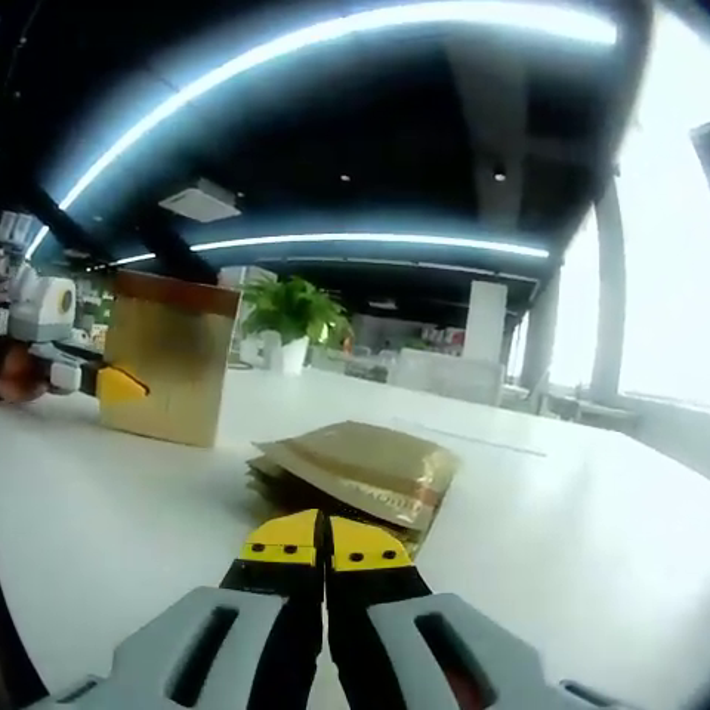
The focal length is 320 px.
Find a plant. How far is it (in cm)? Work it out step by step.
Position in the image: (290, 306)
Edges: (250, 312), (343, 308)
Apparent span = √((343 − 250)² + (312 − 308)²) = 93 px
True span ≈ 29.6 cm
Depth = focal length × true span ÷ apparent span = 320 × 29.6 ÷ 93 = 101.8 cm
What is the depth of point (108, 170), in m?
2.673
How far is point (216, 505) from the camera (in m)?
0.182
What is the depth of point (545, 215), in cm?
282.2
